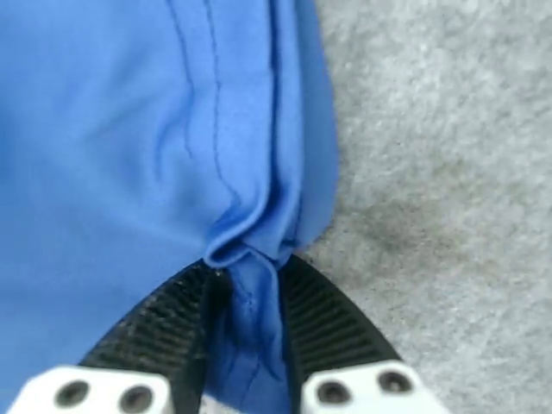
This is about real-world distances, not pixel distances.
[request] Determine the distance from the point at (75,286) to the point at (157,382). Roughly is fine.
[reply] 0.07 m
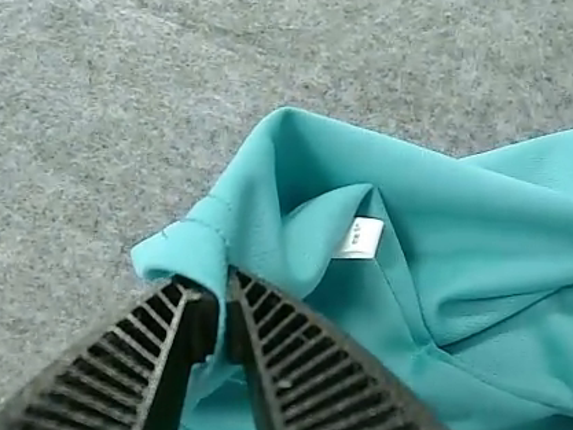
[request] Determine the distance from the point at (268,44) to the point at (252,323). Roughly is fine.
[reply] 0.16 m
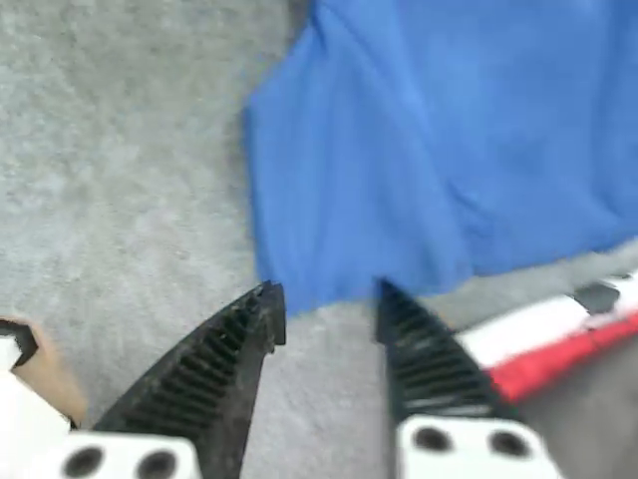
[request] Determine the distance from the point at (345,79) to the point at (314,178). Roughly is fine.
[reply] 0.04 m
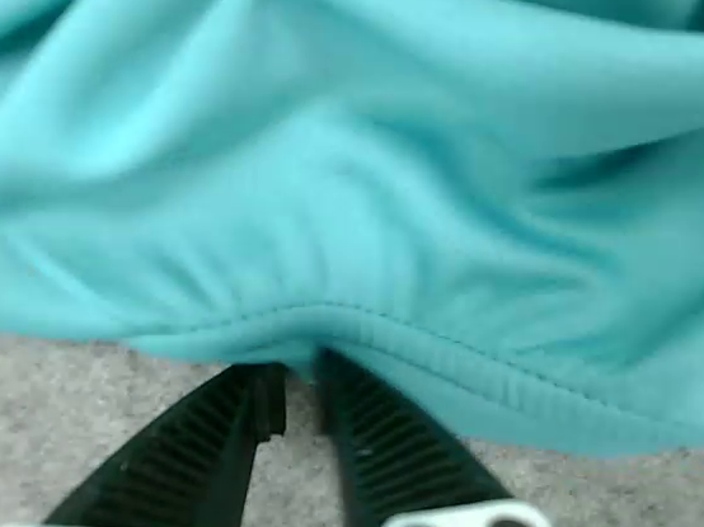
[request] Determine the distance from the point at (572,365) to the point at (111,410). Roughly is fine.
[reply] 0.10 m
